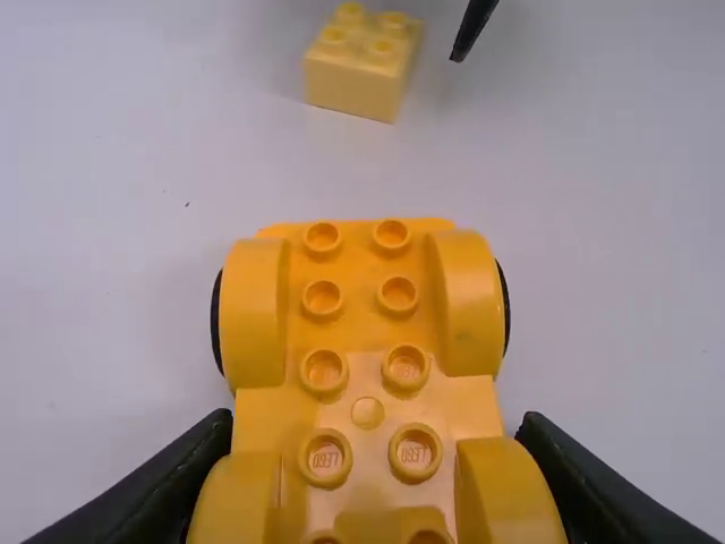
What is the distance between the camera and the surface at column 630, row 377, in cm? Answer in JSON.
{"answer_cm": 11.4}
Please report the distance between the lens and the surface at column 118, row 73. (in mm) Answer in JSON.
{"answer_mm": 166}
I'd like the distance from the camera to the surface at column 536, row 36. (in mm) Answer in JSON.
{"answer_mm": 191}
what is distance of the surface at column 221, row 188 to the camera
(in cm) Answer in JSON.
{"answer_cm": 14.0}
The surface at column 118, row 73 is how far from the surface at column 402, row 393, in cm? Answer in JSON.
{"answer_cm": 16.4}
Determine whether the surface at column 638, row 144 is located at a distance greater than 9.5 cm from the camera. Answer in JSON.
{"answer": true}
